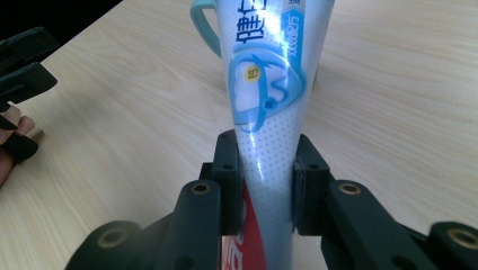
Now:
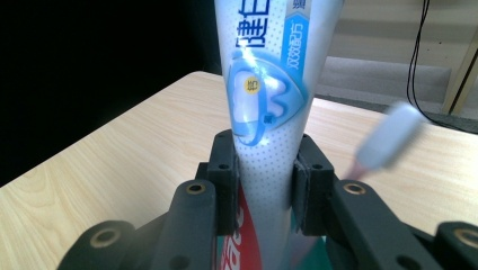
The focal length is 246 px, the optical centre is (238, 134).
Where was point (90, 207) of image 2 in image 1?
[143, 42]
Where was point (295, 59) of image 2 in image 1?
moved
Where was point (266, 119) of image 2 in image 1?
moved
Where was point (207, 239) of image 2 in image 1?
on the gripper
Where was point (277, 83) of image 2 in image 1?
moved
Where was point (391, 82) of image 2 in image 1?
out of view
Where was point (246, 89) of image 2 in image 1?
moved
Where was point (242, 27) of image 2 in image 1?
moved
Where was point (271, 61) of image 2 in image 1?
moved
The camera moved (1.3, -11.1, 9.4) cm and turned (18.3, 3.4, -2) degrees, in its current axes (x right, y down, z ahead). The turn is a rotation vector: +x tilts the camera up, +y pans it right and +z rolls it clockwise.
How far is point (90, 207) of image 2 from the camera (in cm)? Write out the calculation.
Match in image 1: (143, 42)
Lens distortion: small
With the camera's turn undone = (143, 42) rotated by (-18.3, -3.4, 2) degrees = (134, 120)
Disparity in y = 120 - 207 = -87 px
Pixels from centre = 120 - 134 = -14 px
Depth = (focal length * move down - pixels from centre * move ahead) / disparity = (246 * (-11.1) - (-14) * 9.4) / (-87) = (-2730.6 - (-131.6)) / (-87) = -2599 / (-87) = 29.9 cm
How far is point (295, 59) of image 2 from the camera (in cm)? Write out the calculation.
Match in image 1: it moved, so can't triangulate
Depth by eye: about 7.1 cm
